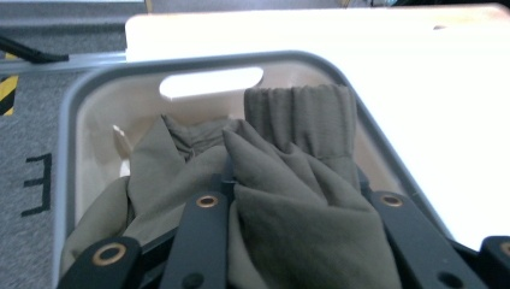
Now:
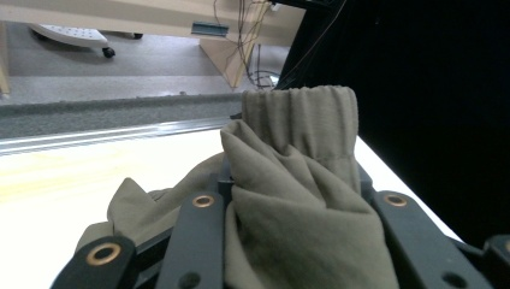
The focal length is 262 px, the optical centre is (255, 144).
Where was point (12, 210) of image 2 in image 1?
[252, 46]
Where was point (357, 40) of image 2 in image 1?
out of view
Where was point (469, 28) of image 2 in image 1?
out of view
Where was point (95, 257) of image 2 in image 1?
on the gripper
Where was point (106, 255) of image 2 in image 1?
on the gripper
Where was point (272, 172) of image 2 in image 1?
moved
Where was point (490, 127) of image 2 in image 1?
out of view
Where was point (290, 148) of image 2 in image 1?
moved
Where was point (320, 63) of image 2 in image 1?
out of view
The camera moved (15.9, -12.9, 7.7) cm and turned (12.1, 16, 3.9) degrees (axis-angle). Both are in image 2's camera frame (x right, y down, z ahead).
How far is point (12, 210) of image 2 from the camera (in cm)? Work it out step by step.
In image 1: (252, 46)
Lens distortion: small
Without the rotation = (252, 46) rotated by (-12.1, -16, -3.9) degrees = (174, 106)
Disparity in x = 174 - 12 = 162 px
Pixels from centre = 174 - 255 = -81 px
Depth = (focal length × move right - pixels from centre × move ahead) / disparity = (262 × 15.9 - (-81) × 7.7) / 162 = (4165.8 - (-623.7)) / 162 = 4789.5 / 162 = 29.6 cm
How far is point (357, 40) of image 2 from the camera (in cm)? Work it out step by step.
In image 1: out of view, so can't triangulate
Depth by eye ≈ 139.1 cm
